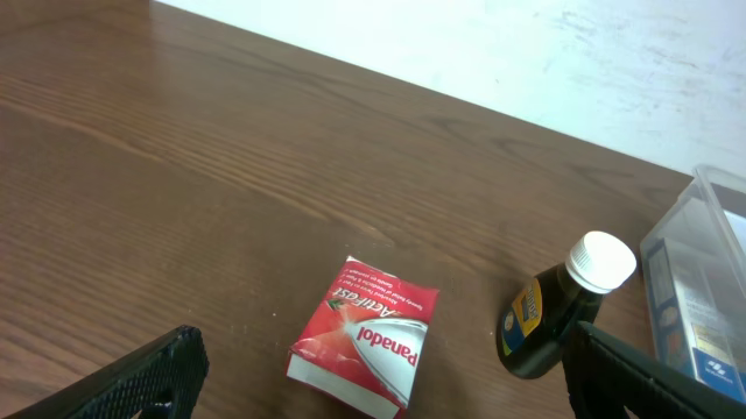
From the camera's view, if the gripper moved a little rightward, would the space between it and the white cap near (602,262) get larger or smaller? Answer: smaller
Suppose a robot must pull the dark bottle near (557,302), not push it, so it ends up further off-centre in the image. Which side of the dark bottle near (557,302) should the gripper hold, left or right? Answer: right
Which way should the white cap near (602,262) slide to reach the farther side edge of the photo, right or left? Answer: left
